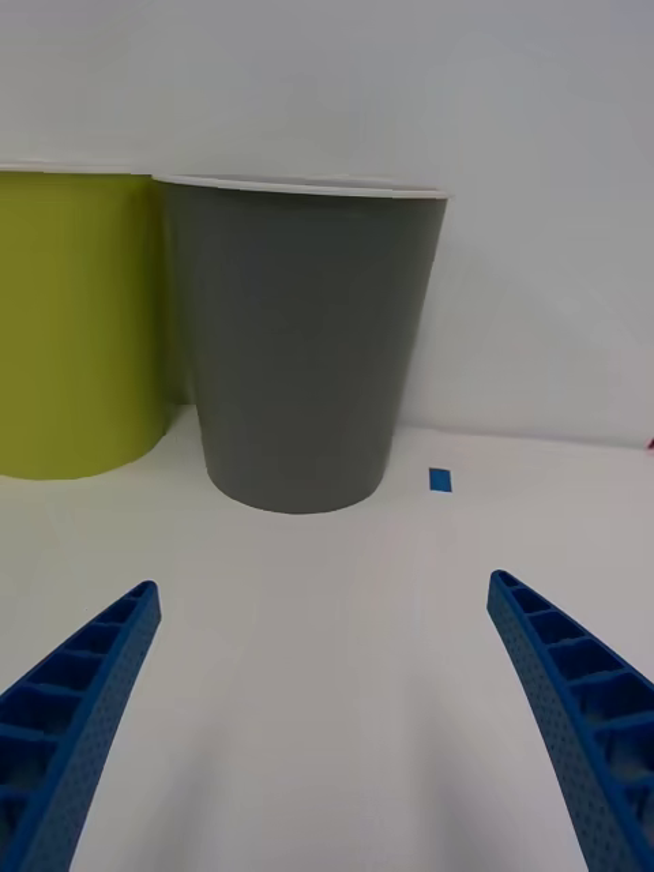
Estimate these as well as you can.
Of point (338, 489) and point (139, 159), point (139, 159) is higher.
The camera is 24.0 centimetres above the table.
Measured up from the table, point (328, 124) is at 27.2 centimetres.
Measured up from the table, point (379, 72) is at 31.1 centimetres.
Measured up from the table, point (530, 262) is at 17.5 centimetres.
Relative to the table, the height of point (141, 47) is 31.8 centimetres.
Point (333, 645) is 0.0 centimetres above the table.
